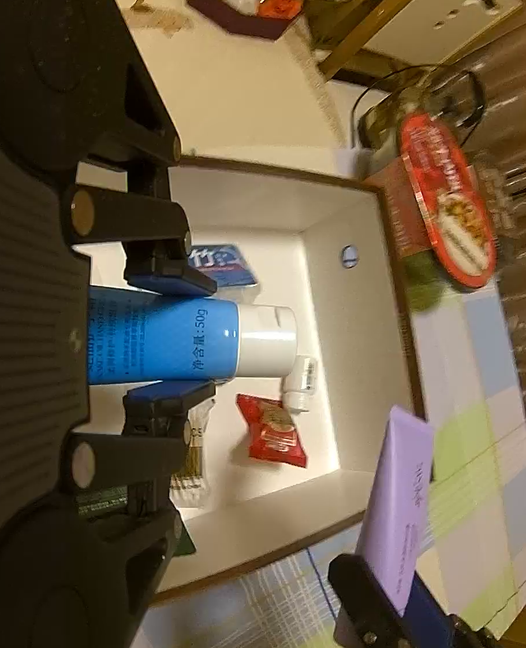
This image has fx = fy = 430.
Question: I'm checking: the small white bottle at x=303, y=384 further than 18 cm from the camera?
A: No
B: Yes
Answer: B

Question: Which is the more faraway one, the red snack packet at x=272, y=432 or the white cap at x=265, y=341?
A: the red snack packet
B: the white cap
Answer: A

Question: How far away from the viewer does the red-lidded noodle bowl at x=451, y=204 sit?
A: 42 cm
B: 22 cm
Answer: A

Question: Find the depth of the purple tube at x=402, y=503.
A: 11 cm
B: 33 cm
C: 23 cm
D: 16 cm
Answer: D

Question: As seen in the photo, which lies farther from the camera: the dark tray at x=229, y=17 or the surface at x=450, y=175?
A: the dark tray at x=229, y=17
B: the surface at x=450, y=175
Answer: A

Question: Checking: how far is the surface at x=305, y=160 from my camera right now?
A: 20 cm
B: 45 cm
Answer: B

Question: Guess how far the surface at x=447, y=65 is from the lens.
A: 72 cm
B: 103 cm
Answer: B

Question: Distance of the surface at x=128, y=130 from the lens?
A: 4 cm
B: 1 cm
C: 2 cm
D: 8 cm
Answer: D

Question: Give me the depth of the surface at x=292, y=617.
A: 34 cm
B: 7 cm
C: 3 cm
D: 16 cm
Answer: A

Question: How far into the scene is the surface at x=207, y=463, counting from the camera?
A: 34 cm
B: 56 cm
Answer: A

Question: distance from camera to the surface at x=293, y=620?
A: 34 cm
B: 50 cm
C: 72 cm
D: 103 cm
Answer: A

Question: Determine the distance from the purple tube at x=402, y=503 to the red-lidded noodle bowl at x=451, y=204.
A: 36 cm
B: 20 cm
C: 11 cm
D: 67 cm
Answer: A

